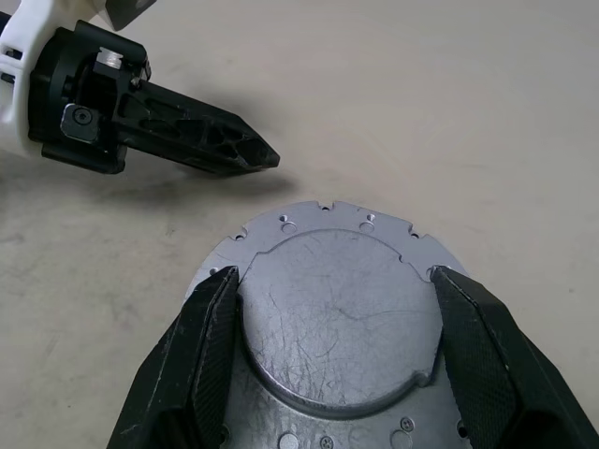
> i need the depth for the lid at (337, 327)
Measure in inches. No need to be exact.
4 in
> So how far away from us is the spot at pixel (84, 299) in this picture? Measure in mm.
147 mm
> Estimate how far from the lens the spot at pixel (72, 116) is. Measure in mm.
137 mm
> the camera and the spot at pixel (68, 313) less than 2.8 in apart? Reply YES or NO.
NO
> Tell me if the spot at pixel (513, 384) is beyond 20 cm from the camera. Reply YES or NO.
NO
